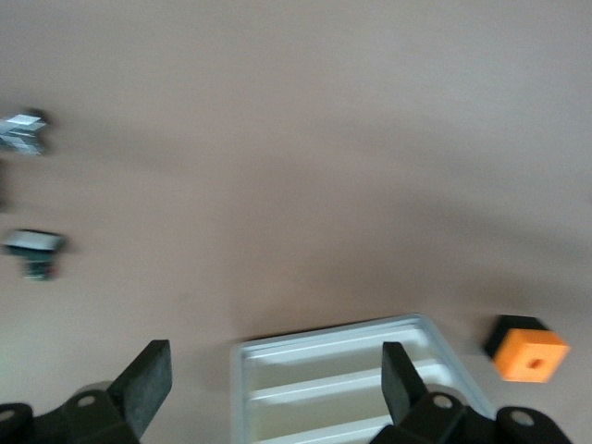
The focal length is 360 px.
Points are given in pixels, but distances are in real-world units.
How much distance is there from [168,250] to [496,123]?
0.425 meters

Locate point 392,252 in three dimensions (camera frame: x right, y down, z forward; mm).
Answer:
(128, 36, 488)

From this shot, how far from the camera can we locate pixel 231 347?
53.3 centimetres

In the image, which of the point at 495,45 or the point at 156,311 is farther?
the point at 156,311

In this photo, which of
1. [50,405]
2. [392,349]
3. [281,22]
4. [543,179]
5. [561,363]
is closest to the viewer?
[392,349]

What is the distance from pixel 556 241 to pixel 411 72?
1.116ft

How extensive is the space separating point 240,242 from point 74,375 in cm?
33.0

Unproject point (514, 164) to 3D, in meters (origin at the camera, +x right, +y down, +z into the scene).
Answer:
(0.273, -0.078, 0.450)

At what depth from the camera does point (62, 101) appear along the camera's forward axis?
0.358 m

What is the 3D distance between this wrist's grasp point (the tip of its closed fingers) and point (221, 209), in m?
0.291

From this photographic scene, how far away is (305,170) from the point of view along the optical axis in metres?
0.421

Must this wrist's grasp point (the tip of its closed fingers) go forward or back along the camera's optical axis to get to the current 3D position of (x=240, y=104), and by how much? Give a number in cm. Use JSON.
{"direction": "forward", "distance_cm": 21.5}

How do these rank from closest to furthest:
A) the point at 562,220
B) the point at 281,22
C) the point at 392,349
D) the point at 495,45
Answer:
the point at 392,349, the point at 281,22, the point at 495,45, the point at 562,220

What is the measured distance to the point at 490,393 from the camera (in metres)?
0.657

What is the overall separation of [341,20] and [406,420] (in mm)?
366

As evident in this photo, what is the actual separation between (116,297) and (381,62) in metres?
0.433

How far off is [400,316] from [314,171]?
0.882 feet

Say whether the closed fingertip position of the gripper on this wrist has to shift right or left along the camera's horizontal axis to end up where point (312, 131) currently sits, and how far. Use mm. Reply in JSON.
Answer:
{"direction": "right", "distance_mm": 25}

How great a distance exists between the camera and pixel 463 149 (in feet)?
1.419

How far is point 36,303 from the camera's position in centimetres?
46.0

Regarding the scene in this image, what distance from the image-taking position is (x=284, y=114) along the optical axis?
39.0cm

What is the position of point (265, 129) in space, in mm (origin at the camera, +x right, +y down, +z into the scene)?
(-36, -106, 395)

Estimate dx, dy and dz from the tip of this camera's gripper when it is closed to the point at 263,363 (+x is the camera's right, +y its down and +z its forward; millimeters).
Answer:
(-41, 135, 350)

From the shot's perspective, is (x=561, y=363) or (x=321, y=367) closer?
(x=321, y=367)

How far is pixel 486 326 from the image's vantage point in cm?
57.5

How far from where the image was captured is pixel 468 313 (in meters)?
0.557

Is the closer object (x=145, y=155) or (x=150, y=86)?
(x=150, y=86)
